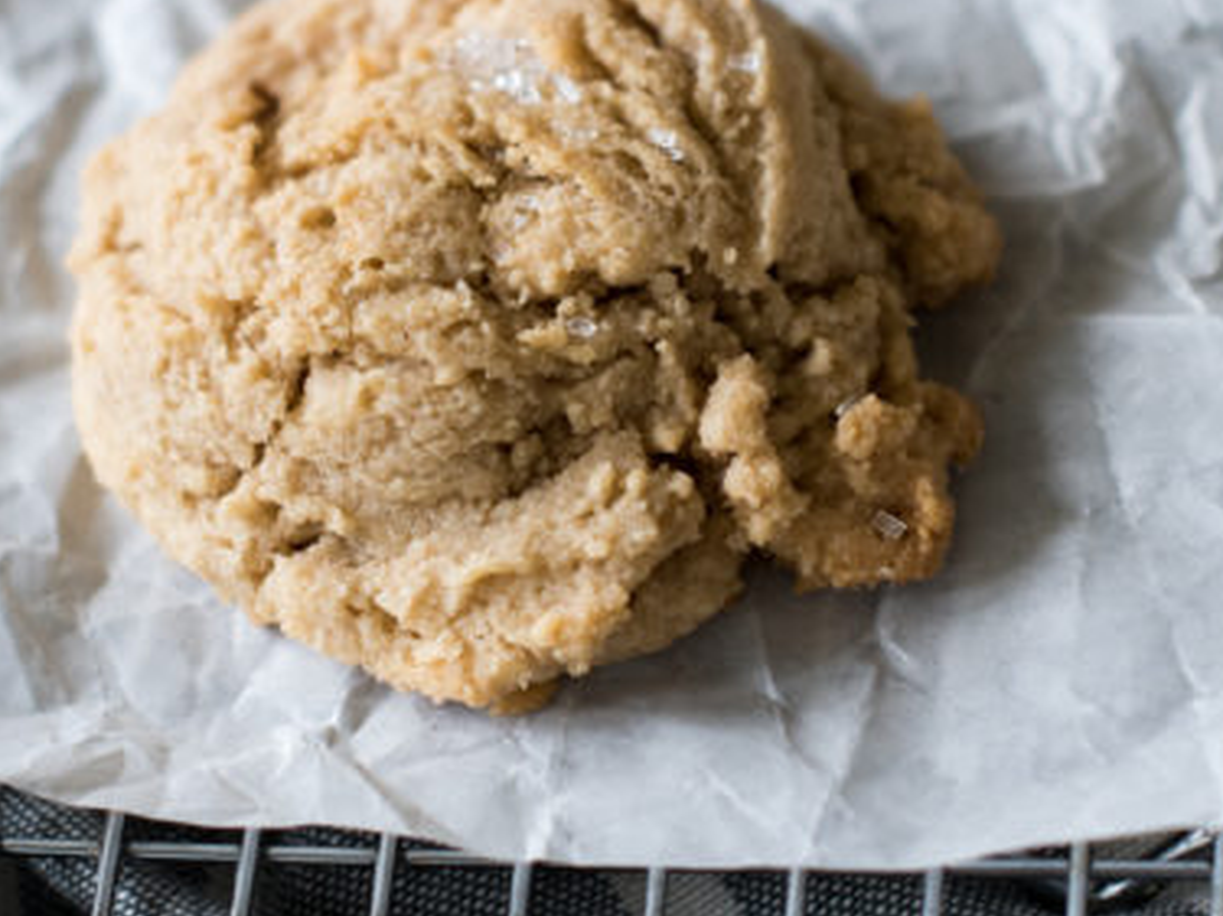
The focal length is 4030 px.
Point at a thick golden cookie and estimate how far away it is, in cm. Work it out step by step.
Pixel: (523, 308)
Edges: (76, 321), (989, 275)
Apparent span = √((989 - 76)² + (321 - 275)²) = 914 px
Actual span ≈ 7.3 cm
Distance = focal length · actual span / apparent span = 4030 · 7.3 / 914 = 32.2 cm
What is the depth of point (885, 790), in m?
0.310
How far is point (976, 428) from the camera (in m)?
0.324
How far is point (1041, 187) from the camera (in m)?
0.340
